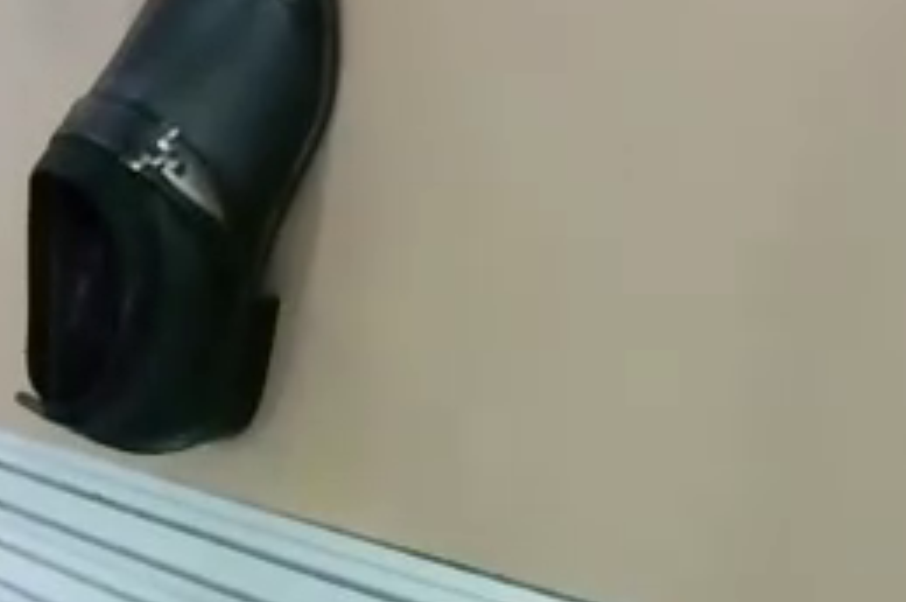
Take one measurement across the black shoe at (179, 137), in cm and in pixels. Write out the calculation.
Real size ≈ 10.1 cm
Endpoints: (70, 111), (301, 168)
Size in pixels = √((301 - 70)² + (168 - 111)²) = 238 px
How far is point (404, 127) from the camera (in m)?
0.51
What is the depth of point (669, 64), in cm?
43.4
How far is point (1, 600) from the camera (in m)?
0.94
